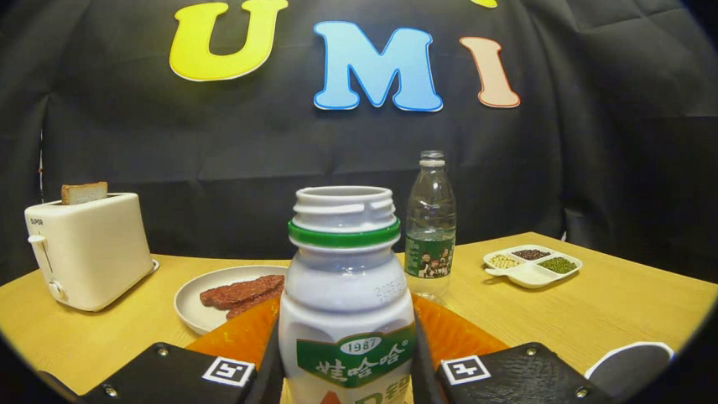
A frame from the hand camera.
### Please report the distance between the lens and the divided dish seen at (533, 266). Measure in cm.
About 35.7 centimetres from the camera.

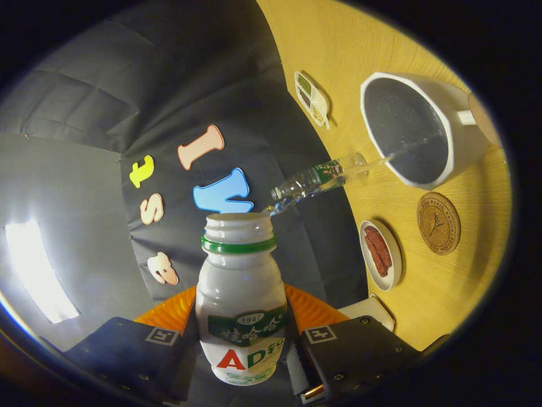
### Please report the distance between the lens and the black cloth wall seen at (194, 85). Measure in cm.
About 70.7 centimetres from the camera.

